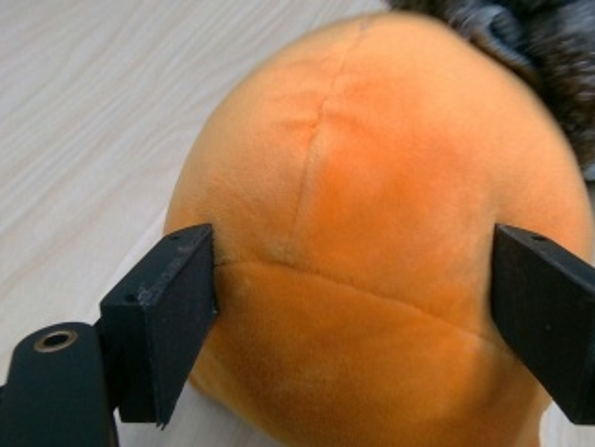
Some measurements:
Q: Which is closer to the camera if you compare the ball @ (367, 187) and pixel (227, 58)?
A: The ball @ (367, 187)
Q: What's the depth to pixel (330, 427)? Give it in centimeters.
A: 8.9 cm
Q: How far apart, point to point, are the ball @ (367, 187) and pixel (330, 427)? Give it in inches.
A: 2.1 in
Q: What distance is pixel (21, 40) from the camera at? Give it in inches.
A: 11.5 in
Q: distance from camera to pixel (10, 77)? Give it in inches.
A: 10.5 in
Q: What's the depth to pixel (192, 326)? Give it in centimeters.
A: 8.1 cm
